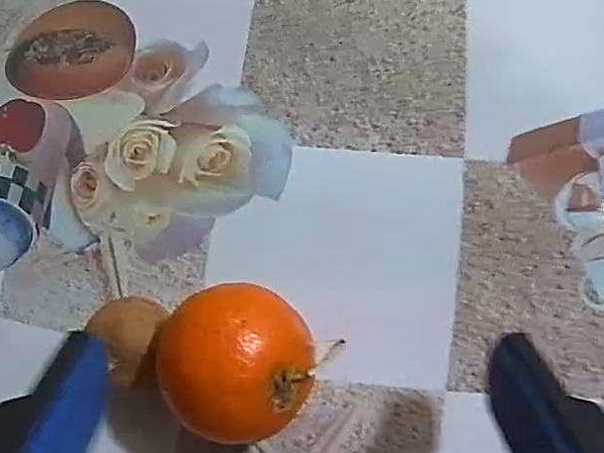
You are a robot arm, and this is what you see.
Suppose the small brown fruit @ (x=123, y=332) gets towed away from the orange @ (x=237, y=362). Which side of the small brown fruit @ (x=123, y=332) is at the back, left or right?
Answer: right
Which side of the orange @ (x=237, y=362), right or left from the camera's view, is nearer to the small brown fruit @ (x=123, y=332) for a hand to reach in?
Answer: left
